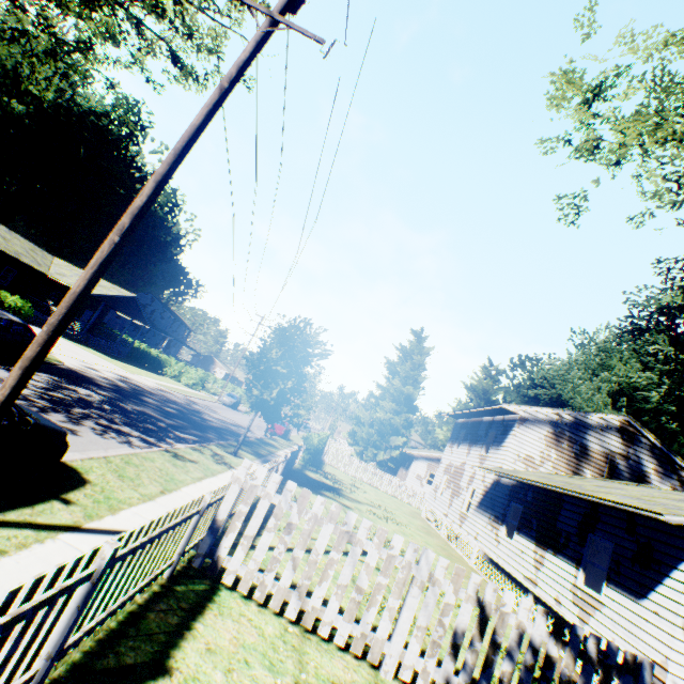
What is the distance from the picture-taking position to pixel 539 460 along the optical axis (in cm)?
1808

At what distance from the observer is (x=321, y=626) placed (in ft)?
18.1

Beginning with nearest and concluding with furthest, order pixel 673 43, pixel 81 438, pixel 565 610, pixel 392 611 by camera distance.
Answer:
pixel 392 611 → pixel 81 438 → pixel 565 610 → pixel 673 43

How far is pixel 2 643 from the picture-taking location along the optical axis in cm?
234

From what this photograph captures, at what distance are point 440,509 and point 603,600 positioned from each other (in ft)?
47.3

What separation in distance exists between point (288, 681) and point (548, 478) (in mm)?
13612

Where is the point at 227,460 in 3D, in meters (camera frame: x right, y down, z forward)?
(-4.74, 4.87, 14.12)

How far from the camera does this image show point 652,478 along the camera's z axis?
17938 mm

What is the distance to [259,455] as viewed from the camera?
18.5 metres

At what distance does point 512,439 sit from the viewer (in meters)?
18.3

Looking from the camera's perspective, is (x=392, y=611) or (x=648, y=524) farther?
(x=648, y=524)

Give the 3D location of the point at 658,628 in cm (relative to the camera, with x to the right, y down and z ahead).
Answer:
(737, 667, 795)

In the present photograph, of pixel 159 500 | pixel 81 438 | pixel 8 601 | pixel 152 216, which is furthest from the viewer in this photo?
pixel 152 216

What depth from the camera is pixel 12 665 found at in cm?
256

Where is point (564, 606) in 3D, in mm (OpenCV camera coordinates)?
(6923, 8218, 10625)

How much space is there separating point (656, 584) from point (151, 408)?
20099 mm

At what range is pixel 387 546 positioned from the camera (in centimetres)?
1289

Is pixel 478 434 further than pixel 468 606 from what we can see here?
Yes

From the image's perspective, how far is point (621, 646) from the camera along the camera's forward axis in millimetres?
8562

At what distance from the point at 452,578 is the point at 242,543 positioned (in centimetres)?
358

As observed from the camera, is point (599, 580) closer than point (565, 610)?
No

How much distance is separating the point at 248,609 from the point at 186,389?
35.4 metres

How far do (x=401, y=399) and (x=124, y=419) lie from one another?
38.5m
